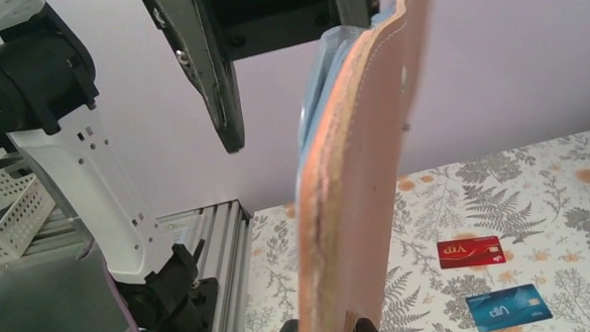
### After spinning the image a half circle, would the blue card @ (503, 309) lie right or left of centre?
left

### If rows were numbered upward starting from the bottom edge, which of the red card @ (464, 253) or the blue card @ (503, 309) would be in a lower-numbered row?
the blue card

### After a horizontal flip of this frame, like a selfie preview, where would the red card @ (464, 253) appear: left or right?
left

